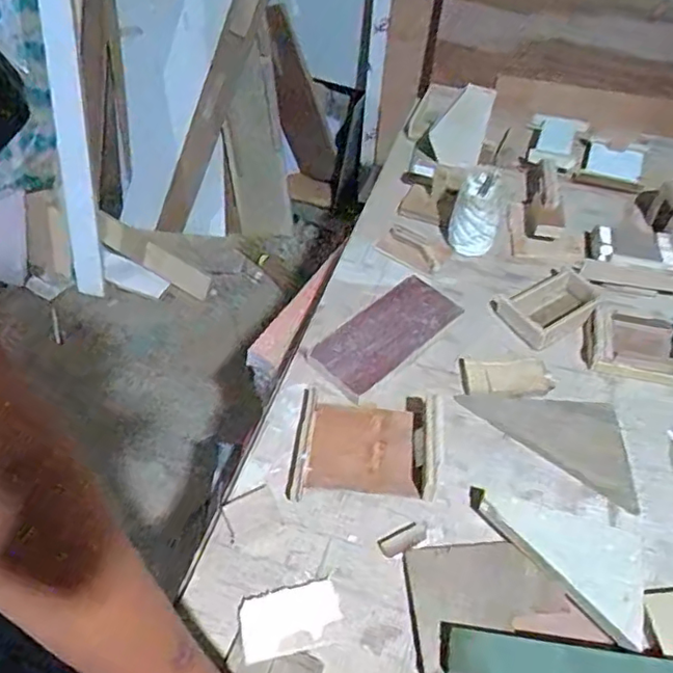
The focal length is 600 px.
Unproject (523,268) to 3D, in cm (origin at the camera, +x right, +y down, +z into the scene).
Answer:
(26.1, -9.5, 84.1)

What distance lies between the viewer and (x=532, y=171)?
96.5cm

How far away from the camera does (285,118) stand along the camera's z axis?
6.811ft

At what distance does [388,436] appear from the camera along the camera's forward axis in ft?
2.13

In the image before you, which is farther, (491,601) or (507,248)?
(507,248)

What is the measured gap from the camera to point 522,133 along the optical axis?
1098mm

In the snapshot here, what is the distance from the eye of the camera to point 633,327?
75.5 centimetres

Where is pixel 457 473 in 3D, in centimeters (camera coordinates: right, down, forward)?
(12.9, 14.5, 64.2)

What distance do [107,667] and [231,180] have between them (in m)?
1.83

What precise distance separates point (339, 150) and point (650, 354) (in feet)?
4.89

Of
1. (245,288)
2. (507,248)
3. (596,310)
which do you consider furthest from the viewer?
(245,288)

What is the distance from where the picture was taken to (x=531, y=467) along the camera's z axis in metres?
0.65

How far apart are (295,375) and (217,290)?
1.22 meters

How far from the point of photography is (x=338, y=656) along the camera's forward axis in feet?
1.75

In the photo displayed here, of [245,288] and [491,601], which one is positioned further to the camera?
[245,288]

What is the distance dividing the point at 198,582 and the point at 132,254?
148.8 cm

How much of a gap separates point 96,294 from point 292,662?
1.55 metres

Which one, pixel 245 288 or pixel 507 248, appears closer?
pixel 507 248

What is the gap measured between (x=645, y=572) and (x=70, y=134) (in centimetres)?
179.8

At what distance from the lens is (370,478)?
2.082ft

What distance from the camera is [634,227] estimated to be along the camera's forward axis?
0.85 m

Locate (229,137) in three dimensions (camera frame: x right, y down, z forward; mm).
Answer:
(-352, -651, 1973)

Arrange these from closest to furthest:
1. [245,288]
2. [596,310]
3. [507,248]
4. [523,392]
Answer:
[523,392]
[596,310]
[507,248]
[245,288]
